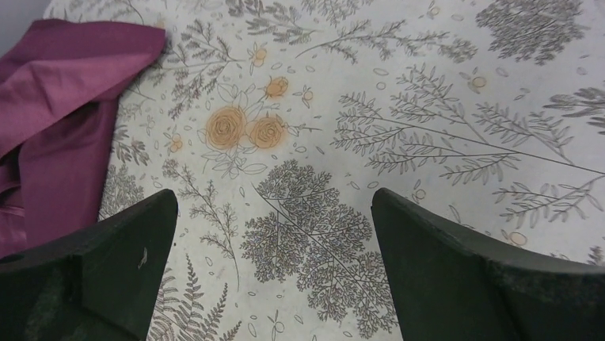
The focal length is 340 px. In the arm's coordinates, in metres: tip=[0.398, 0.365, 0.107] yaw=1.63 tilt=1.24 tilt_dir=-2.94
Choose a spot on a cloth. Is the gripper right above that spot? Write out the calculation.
Cloth: at (42, 118)
Where the gripper would land: (333, 224)
Gap right in the picture ≈ -0.275 m
Gap up in the picture ≈ 0.114 m
Picture right, in the arm's axes = (cos(yaw), sin(yaw)) = (cos(1.63), sin(1.63)) = (-0.059, 0.998)
Picture up, in the arm's axes = (-sin(yaw), cos(yaw)) = (-0.998, -0.059)
Move = gap right · picture right + gap up · picture up = -0.275 · (-0.059, 0.998) + 0.114 · (-0.998, -0.059) = (-0.098, -0.281) m
Goal = tip + move = (0.398, 0.365) + (-0.098, -0.281) = (0.300, 0.084) m
Distance to move = √((-0.098)² + (-0.281)²) = 0.298 m
Lined up (within 0.02 m)? 0.298 ≥ 0.02, so no
